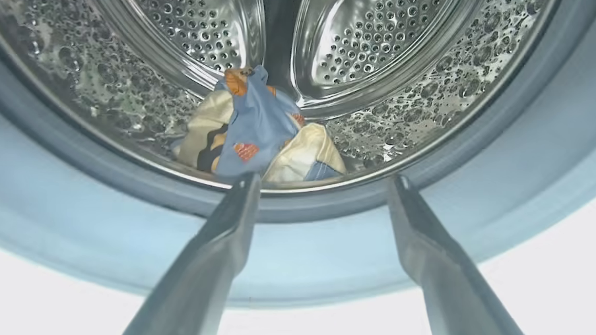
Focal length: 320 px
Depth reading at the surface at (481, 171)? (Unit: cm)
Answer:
16.9cm
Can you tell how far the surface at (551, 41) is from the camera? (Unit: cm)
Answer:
14.0cm
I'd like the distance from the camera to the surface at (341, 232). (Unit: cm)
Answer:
21.8cm
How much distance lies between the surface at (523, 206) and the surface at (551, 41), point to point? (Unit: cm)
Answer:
8.1cm
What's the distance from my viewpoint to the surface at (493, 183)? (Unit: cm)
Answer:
16.0cm
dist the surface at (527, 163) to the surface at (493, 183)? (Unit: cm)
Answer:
2.0cm
